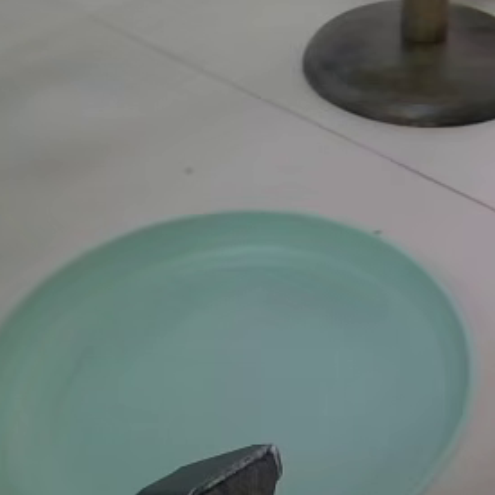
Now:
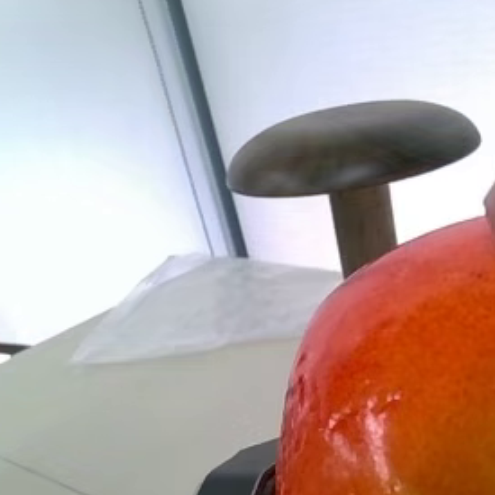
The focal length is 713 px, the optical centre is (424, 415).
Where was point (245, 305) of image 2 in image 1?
out of view
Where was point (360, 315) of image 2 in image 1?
out of view
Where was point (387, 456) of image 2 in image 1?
out of view
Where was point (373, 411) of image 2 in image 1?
out of view
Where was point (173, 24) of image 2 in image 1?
out of view
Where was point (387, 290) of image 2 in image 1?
out of view
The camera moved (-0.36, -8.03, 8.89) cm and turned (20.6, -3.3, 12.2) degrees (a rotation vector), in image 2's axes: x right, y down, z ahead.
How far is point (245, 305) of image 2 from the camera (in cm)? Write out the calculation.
Same point in image 1: out of view, so can't triangulate
Estimated depth ≈ 72.8 cm
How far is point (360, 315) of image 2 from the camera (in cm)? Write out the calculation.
Same point in image 1: out of view, so can't triangulate
Estimated depth ≈ 7.2 cm
